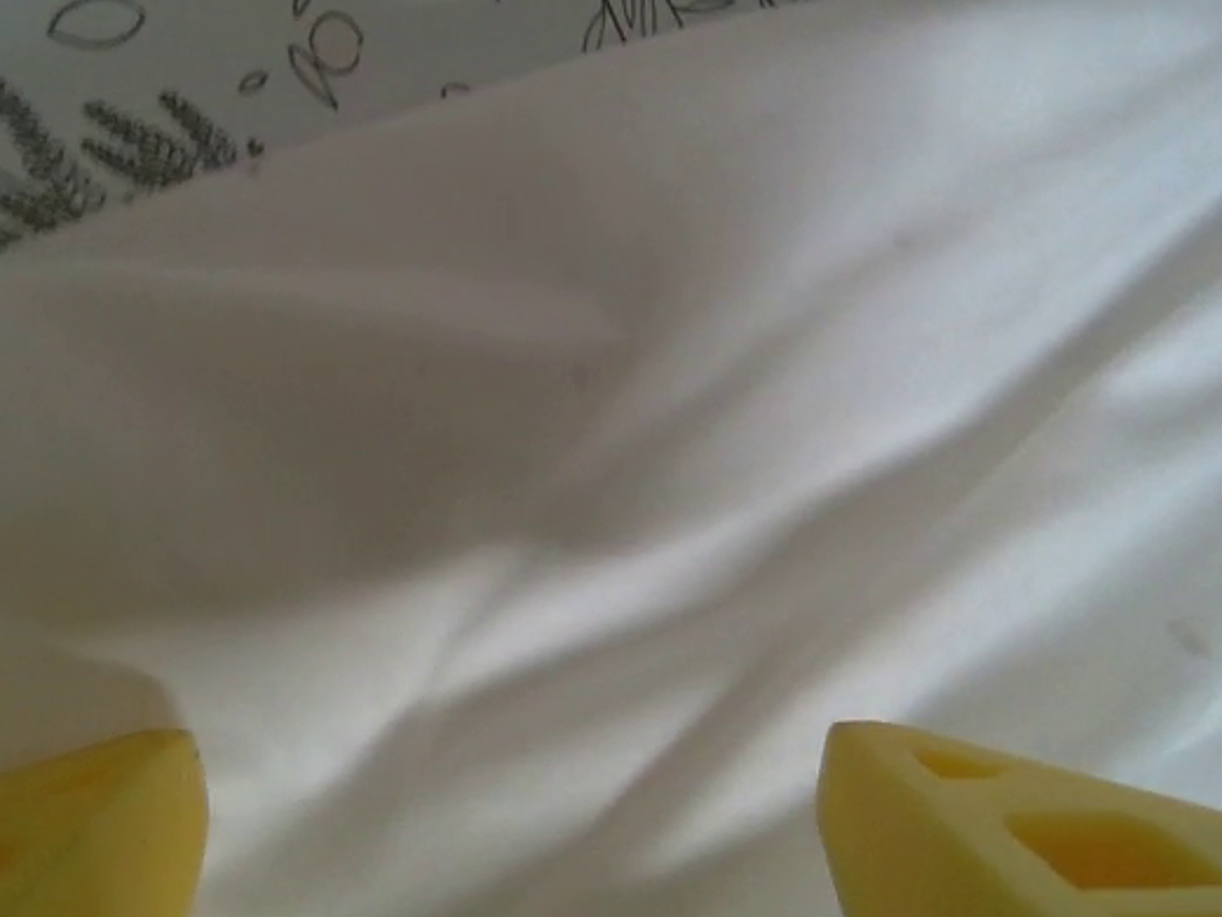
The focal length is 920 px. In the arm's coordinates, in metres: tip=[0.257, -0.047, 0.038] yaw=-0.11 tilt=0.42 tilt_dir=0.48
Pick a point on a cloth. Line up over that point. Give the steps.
Cloth: at (521, 453)
Spot straight below the gripper: (448, 671)
Offset right in the image: about 0.010 m
Offset up in the image: about 0.027 m
Image right, in the arm's axes = (cos(yaw), sin(yaw)) = (cos(-0.11), sin(-0.11)) = (0.994, -0.110)
Image up, in the arm's axes = (-sin(yaw), cos(yaw)) = (0.110, 0.994)
Move = offset right * image right + offset up * image up = 0.010 * (0.994, -0.110) + 0.027 * (0.110, 0.994) = (0.013, 0.026) m
Goal = tip + move = (0.257, -0.047) + (0.013, 0.026) = (0.270, -0.021) m
Length of the move = sqrt(0.013^2 + 0.026^2) = 0.029 m
Lined up before the move (within 0.02 m)? 0.029 >= 0.02, so no
